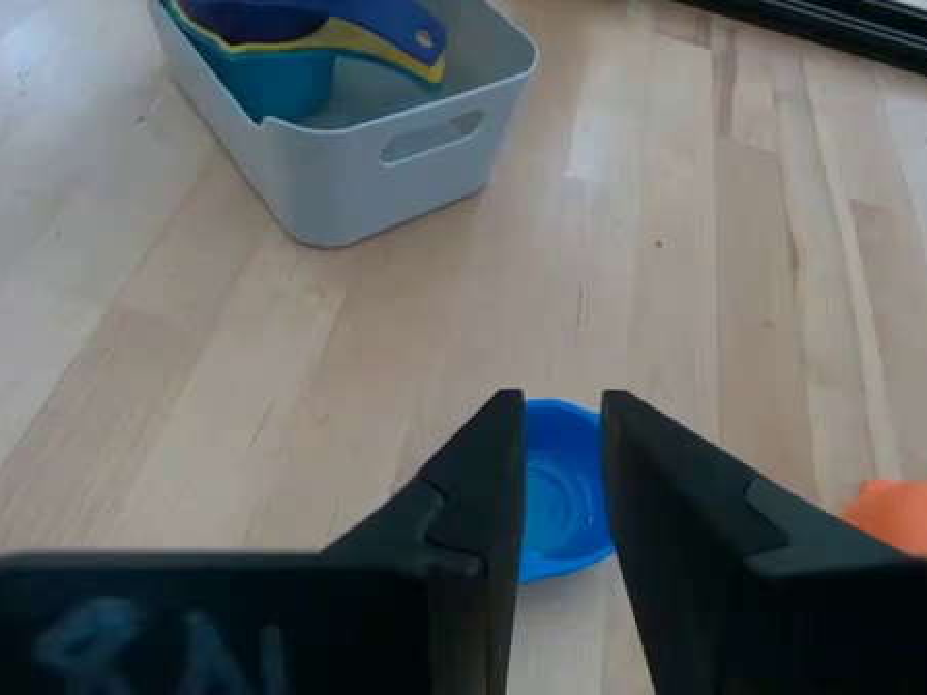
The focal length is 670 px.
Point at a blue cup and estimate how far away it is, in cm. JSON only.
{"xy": [565, 526], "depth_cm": 26.3}
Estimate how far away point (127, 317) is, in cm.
29.1
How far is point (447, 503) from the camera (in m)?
0.069
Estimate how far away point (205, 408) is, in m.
0.274
